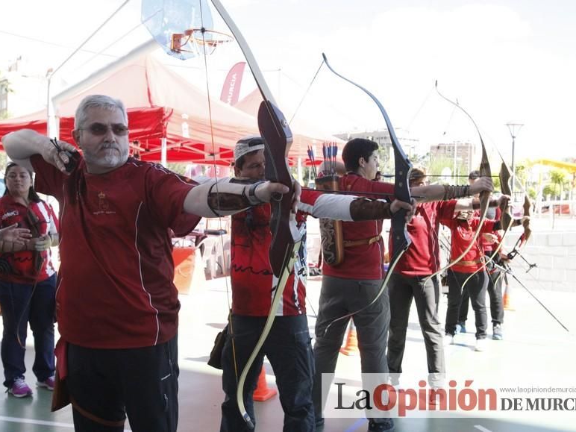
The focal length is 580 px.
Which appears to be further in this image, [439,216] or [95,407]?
[439,216]

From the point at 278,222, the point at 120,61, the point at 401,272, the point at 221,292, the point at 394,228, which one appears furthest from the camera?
the point at 221,292

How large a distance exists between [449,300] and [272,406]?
7.96 feet

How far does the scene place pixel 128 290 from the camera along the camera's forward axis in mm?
1612

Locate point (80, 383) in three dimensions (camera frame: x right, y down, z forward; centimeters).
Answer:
(-61, 49, 168)

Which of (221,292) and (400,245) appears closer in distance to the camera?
(400,245)

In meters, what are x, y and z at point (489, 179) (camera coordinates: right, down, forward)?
(0.83, -0.15, 2.39)

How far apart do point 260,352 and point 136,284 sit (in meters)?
0.83

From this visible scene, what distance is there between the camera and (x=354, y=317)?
2.93 meters

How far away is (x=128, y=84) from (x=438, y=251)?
4.45 metres

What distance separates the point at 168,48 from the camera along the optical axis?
141 inches

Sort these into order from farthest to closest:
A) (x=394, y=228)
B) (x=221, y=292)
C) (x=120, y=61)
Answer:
(x=221, y=292) → (x=120, y=61) → (x=394, y=228)

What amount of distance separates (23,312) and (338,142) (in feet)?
11.6

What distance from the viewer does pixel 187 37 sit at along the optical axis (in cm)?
320

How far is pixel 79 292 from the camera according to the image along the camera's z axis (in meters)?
1.64

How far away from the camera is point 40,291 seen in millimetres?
3634

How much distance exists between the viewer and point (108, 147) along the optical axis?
5.41 ft

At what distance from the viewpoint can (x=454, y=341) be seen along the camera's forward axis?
546 centimetres

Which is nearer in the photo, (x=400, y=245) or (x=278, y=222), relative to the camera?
(x=278, y=222)

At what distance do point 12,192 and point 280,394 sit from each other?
2.30 metres

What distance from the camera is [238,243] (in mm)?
2403

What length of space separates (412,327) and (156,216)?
16.3 feet

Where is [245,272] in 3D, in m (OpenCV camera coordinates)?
(-0.18, 0.23, 2.36)
